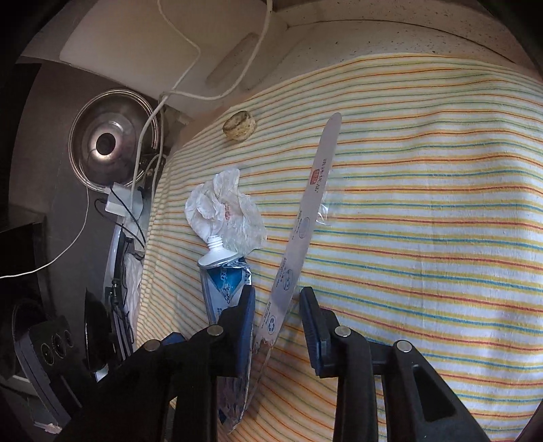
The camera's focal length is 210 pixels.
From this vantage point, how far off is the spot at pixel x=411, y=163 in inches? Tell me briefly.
Estimated at 3.7 inches.
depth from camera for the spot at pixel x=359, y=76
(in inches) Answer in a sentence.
That's 4.8 inches.
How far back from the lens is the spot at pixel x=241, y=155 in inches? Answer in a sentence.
It's roughly 7.7 inches from the lens.
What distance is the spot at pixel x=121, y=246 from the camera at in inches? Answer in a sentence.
It's about 16.3 inches away.
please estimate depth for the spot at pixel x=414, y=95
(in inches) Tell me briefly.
3.7 inches from the camera.
